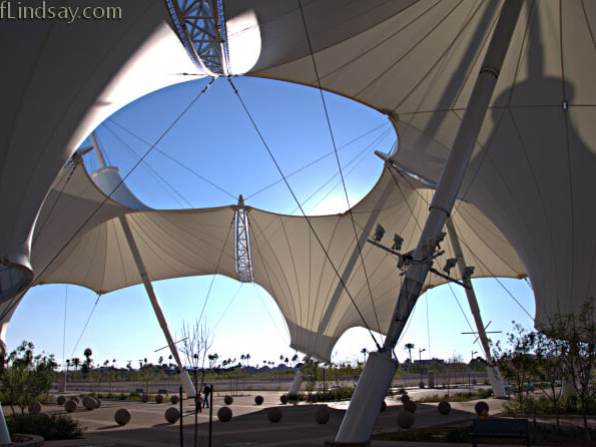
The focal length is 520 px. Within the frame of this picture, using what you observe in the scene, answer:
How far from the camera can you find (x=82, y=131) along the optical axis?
13671 millimetres

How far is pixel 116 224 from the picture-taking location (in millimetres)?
38011

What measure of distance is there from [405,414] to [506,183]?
9.53 meters

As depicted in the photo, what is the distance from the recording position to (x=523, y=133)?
18.7 meters

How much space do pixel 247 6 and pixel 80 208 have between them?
62.2 feet

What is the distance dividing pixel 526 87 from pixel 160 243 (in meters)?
28.8

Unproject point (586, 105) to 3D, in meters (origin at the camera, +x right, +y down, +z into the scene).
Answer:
(10.20, -4.16, 17.91)

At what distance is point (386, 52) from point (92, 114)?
33.9ft

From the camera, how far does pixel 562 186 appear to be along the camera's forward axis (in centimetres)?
1951

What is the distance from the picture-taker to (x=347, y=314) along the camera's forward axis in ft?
129

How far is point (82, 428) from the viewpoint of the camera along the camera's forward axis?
63.3 feet

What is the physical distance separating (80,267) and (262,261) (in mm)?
14356

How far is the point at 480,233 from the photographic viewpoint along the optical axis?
113 feet

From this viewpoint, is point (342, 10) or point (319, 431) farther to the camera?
point (319, 431)

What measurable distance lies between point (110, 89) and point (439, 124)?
12240 millimetres

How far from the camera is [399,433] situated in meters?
15.2

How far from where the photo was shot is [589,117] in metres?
18.1

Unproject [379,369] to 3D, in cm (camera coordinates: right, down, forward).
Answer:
(191, 343, 1205)

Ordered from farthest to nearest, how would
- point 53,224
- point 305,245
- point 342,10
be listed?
point 305,245, point 53,224, point 342,10

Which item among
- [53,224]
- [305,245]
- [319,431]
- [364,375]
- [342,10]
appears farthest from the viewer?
[305,245]

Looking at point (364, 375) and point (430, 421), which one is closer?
point (364, 375)

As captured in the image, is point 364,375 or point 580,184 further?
point 580,184

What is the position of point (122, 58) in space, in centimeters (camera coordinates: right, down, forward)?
(-427, -402, 1274)
